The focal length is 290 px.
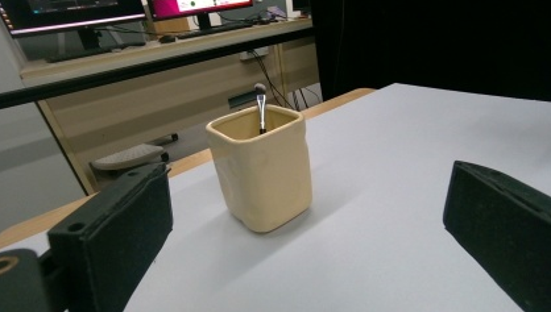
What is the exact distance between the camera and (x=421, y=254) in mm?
248

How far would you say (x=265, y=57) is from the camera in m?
1.643

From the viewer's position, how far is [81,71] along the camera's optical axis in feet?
3.722

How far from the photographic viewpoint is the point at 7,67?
1.018 metres

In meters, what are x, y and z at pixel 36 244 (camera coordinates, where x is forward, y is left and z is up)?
(0.336, 0.283, -0.104)

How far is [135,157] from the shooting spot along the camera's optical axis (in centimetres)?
179.2

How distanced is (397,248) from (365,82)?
62.09 inches

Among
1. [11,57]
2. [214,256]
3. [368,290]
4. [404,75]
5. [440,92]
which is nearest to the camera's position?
[368,290]

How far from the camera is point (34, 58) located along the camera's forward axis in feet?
5.430

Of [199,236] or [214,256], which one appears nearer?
[214,256]

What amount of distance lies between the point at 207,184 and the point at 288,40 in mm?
1102

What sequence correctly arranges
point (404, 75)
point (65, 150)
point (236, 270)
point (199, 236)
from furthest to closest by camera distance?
point (404, 75), point (65, 150), point (199, 236), point (236, 270)

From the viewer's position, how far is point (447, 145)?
0.403m

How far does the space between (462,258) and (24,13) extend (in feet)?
6.070

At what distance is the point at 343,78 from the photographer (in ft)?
5.212

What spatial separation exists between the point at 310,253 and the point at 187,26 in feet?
6.286

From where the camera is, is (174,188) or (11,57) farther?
(11,57)

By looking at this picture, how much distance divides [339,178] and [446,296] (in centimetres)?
18.2

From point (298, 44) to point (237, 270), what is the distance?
5.557ft

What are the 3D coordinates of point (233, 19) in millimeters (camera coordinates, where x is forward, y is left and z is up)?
(1992, 291, 960)

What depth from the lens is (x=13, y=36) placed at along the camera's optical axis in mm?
1320

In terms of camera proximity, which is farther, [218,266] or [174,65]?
[174,65]

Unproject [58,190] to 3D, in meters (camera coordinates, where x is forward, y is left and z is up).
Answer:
(1.241, 0.947, -0.149)
